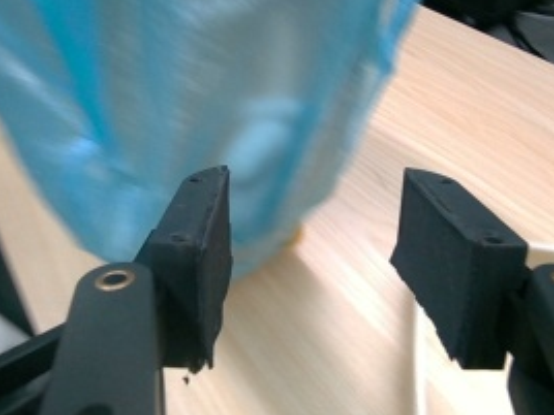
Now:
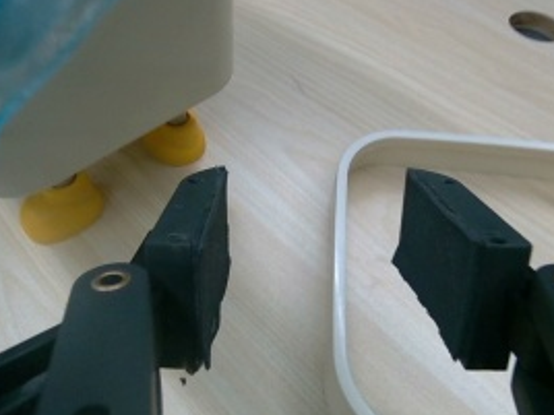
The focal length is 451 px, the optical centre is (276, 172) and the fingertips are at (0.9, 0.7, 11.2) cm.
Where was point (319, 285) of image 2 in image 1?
[399, 361]
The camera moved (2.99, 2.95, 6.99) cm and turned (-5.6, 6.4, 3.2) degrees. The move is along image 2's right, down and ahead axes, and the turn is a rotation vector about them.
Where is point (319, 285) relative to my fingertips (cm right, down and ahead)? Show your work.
In image 1: (399, 361)
Lens distortion: small
Corrected for the turn = (399, 361) rotated by (5.6, -6.4, -3.2) degrees = (352, 302)
Parallax in x = 352 − 319 = 33 px
Pixels from centre = 352 − 276 = 76 px
Depth = (focal length × move right − pixels from centre × move ahead) ÷ parallax = (451 × 2.99 − 76 × 6.99) ÷ 33 = (1348.49 − 531.24) ÷ 33 = 817.25 ÷ 33 = 24.8 cm
Right of the camera = (x − centre x) × depth ÷ focal length = (319 − 276) × 24.8 ÷ 451 = 2.4 cm
Down from the camera = (y − centre y) × depth ÷ focal length = (285 − 172) × 24.8 ÷ 451 = 6.2 cm
Offset = (right, down, depth) − fingertips = (2.4, 6.2, 24.8) − (0.9, 0.7, 11.2) = (1.5, 5.5, 13.6) cm
Is that point where the fingertips would close? no
